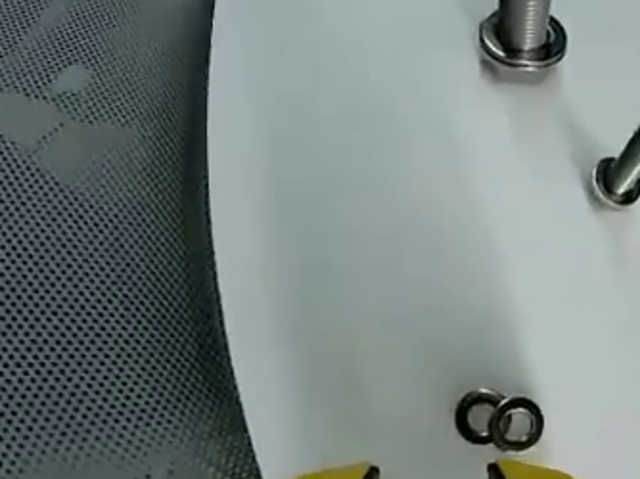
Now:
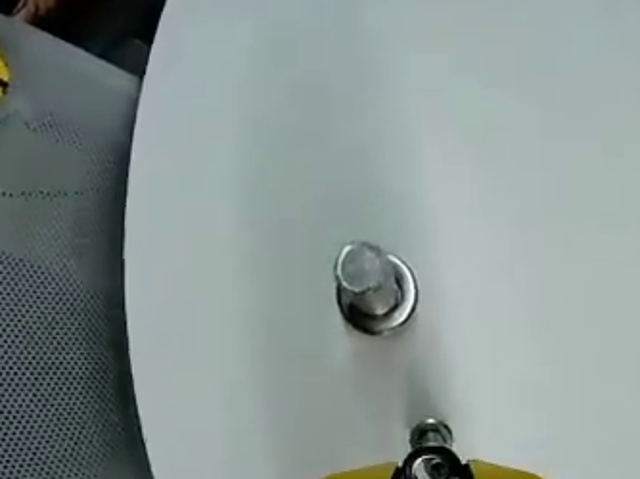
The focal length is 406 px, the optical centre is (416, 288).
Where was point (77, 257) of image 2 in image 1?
[148, 102]
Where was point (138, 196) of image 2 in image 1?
[224, 36]
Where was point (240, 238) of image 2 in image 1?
[350, 34]
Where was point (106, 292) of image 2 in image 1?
[179, 136]
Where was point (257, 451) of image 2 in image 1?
[384, 237]
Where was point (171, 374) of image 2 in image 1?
[263, 174]
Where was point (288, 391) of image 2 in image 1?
[424, 156]
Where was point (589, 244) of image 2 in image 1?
out of view
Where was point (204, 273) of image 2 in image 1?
[308, 68]
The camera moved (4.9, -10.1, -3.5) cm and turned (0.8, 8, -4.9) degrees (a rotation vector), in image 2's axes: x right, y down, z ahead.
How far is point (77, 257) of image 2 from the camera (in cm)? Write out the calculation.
Same point in image 1: (148, 102)
Lens distortion: too large to triangulate
Estimated depth ≈ 19.4 cm
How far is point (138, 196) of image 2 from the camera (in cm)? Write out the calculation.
Same point in image 1: (224, 36)
Lens distortion: too large to triangulate
Estimated depth ≈ 20.8 cm
